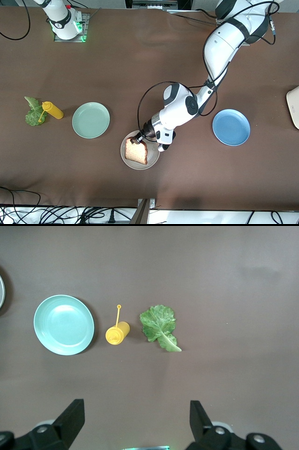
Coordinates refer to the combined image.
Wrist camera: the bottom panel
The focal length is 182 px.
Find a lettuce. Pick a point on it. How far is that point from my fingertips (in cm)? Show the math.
Where the fingertips would meet: pixel (138, 404), depth: about 16.4 cm
Lettuce: pixel (159, 326), depth: about 59.0 cm
Ahead = object depth - fingertip depth = 59.0 - 16.4 = 42.6 cm
Right of the fingertips: about 4.1 cm
Down from the fingertips: about -10.1 cm
Total distance = sqrt(ahead^2 + right^2 + down^2) = sqrt(42.6^2 + 4.1^2 + (-10.1)^2) = 44.0 cm
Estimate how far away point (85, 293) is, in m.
0.591
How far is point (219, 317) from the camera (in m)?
0.603
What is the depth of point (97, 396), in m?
0.662
